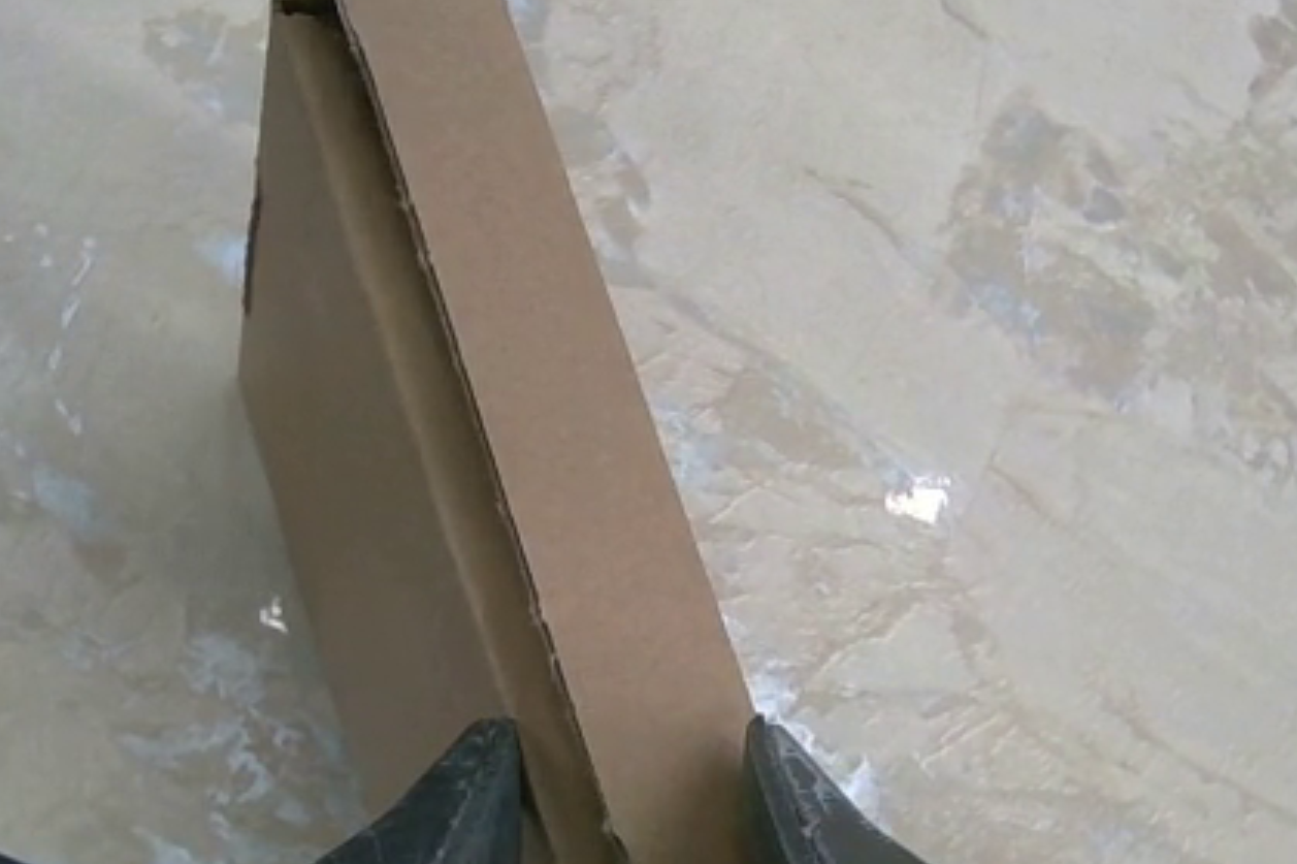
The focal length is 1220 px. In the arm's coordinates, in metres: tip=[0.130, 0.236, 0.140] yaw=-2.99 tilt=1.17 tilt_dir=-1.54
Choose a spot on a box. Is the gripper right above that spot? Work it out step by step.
Box: at (484, 524)
Going straight down, the gripper lands at: (632, 753)
Error right in the image: about -0.020 m
Error up in the image: about 0.025 m
Image right, in the arm's axes = (cos(yaw), sin(yaw)) = (cos(-2.99), sin(-2.99)) = (-0.989, -0.151)
Image up, in the arm's axes = (-sin(yaw), cos(yaw)) = (0.151, -0.989)
Move = error right * image right + error up * image up = -0.020 * (-0.989, -0.151) + 0.025 * (0.151, -0.989) = (0.024, -0.022) m
Target = tip + move = (0.130, 0.236) + (0.024, -0.022) = (0.154, 0.214) m
Length of the move = sqrt(0.024^2 + (-0.022)^2) = 0.033 m
Lined up (within 0.02 m)? 0.033 >= 0.02, so no
